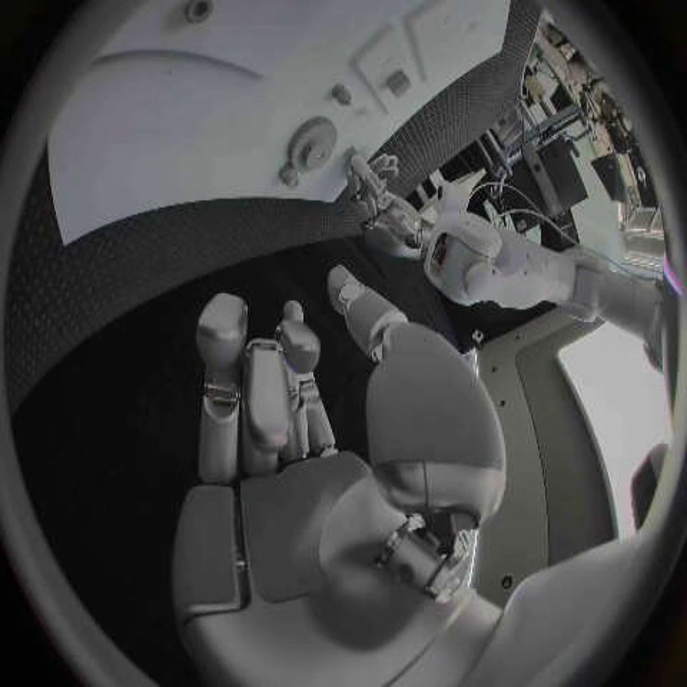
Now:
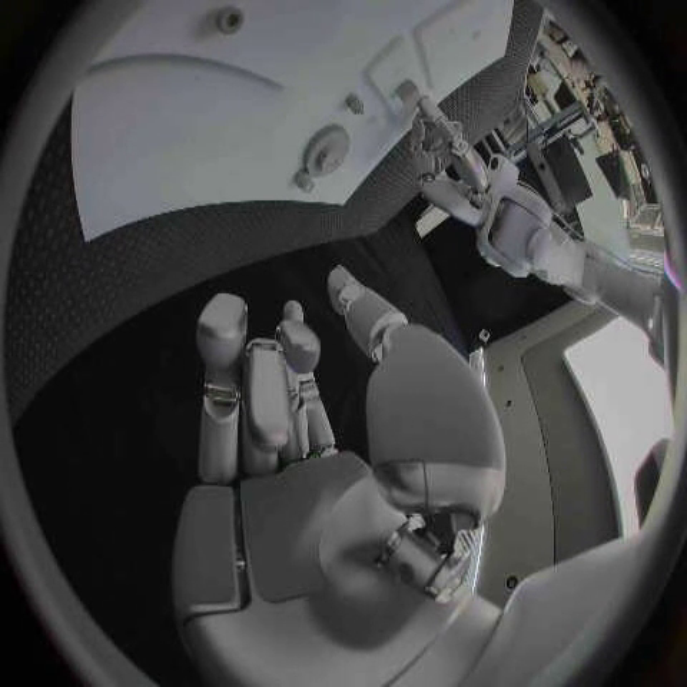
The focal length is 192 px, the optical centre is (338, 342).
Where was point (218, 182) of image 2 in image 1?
[198, 178]
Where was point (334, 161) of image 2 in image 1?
[320, 155]
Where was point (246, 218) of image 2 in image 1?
[230, 215]
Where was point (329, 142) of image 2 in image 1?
[315, 135]
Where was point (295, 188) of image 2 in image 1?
[280, 184]
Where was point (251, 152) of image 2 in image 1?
[231, 146]
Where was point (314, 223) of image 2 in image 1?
[302, 221]
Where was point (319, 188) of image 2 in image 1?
[306, 184]
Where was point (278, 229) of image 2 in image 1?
[264, 227]
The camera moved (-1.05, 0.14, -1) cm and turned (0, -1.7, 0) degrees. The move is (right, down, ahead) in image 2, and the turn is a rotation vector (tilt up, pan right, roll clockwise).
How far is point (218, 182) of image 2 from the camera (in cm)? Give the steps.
Same point in image 1: (198, 178)
Lens distortion: too large to triangulate
Estimated depth ≈ 13.5 cm
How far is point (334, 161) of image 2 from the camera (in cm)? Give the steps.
Same point in image 1: (320, 155)
Lens distortion: small
With the camera's turn undone = (320, 155) rotated by (0, 1.7, 0) degrees = (326, 155)
Disparity in x = 326 - 334 = -8 px, too small to triangulate
Estimated depth ≈ 19.0 cm
